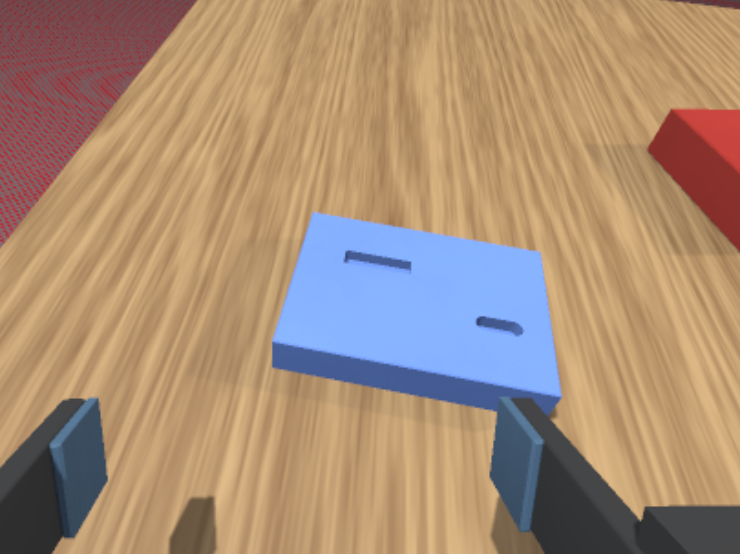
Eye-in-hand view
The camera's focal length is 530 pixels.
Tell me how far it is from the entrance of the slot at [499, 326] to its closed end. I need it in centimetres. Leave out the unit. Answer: 0.5
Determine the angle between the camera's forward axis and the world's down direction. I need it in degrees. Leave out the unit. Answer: 45
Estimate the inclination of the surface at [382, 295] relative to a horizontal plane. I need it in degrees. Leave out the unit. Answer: 0
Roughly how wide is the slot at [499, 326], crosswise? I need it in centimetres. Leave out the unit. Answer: 0.6
